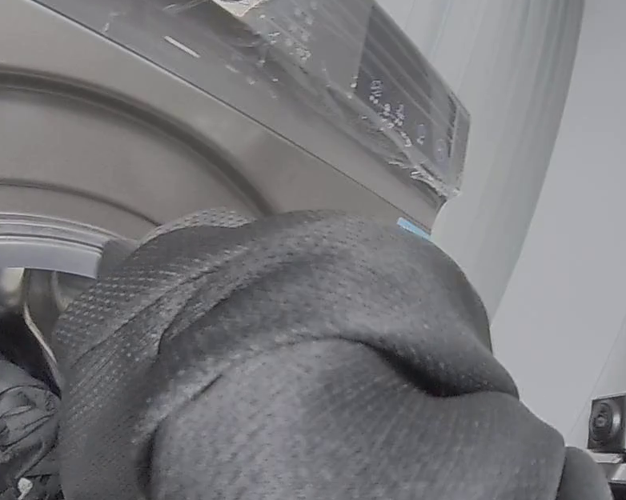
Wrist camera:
Camera-to-surface at (397,55) range?
Options: 0.19m | 0.29m
Answer: 0.29m
The surface at (44,454) is how far from the surface at (573,351)?
Options: 6.96m | 2.43m | 1.44m | 4.11m
Answer: 2.43m
Need depth of the surface at (554,202) from the camera.
Options: 0.79m | 0.46m | 1.34m | 2.28m
Answer: 2.28m
